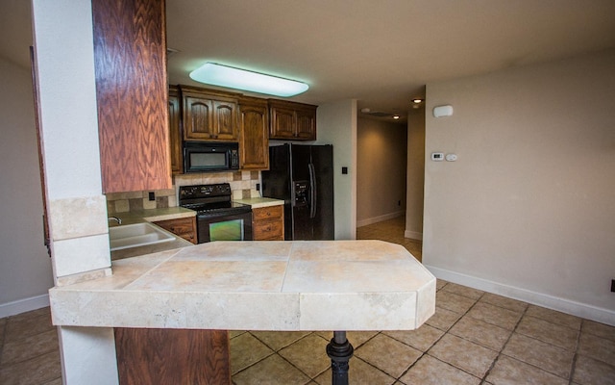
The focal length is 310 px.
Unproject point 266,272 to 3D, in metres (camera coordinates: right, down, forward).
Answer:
(-0.16, 0.31, 1.21)

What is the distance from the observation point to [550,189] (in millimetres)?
2857

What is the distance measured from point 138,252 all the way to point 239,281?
813 mm

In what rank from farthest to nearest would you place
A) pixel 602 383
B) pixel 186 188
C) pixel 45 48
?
pixel 186 188
pixel 602 383
pixel 45 48

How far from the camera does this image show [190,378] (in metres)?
1.50

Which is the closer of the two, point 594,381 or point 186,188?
point 594,381

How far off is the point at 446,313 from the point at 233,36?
292 cm

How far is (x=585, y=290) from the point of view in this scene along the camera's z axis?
273 centimetres

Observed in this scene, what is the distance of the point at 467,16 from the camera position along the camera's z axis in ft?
6.15

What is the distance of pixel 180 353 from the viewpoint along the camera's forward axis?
4.75ft

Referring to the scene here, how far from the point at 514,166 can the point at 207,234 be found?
3.24 meters

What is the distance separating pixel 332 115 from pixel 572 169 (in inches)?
114

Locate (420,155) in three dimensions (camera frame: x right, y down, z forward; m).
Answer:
(1.99, -0.65, 5.46)

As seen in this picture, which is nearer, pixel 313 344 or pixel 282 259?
pixel 282 259

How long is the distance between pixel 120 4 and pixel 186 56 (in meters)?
1.42

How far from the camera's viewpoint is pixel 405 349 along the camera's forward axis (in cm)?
234

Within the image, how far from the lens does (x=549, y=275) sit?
291 centimetres

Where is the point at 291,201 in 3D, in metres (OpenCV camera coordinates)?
(-0.21, 0.12, 4.15)

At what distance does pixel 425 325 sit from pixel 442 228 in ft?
4.35

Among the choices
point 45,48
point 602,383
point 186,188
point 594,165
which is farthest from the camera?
point 186,188

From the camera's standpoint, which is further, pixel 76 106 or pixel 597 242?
pixel 597 242

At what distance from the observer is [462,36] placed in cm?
217

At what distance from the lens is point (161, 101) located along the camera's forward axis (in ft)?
4.12
